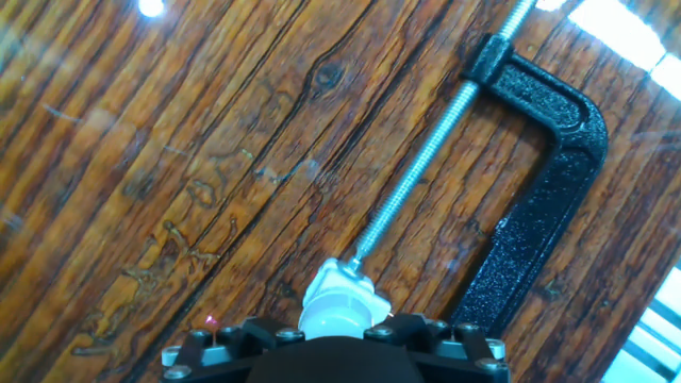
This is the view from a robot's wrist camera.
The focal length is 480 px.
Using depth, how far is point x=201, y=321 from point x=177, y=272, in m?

Roughly 0.044 metres

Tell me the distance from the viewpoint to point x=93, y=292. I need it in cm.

Roughly 38.9 centimetres

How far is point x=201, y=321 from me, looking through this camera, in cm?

Roughly 39.0 centimetres

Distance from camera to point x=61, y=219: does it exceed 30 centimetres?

Yes

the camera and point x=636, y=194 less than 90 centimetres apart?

Yes

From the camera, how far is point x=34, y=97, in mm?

Roughly 384 millimetres

